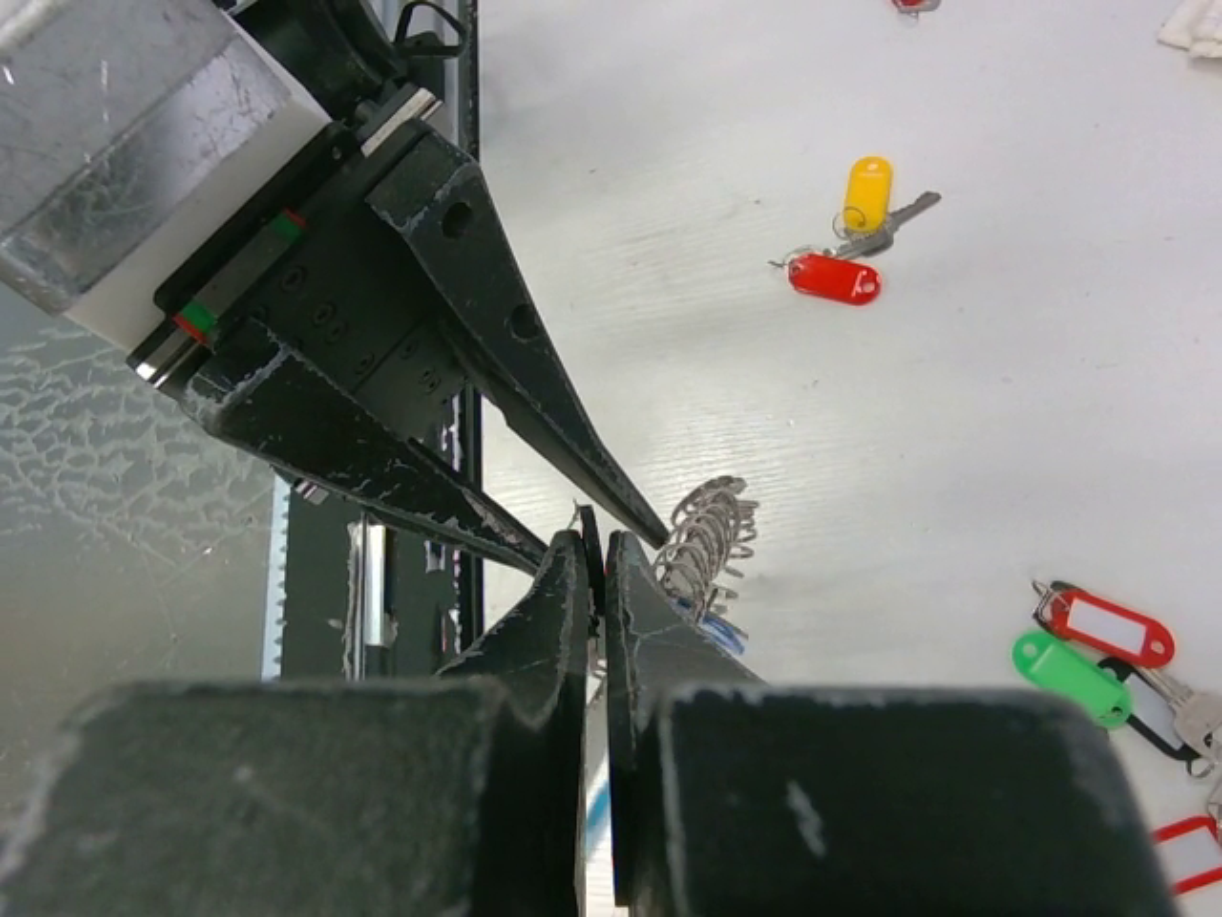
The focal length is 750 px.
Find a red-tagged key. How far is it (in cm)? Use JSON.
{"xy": [833, 277], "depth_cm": 39.9}
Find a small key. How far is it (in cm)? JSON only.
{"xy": [1198, 711], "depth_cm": 30.6}
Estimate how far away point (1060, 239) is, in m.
0.376
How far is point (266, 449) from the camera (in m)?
0.142
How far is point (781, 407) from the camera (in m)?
0.393
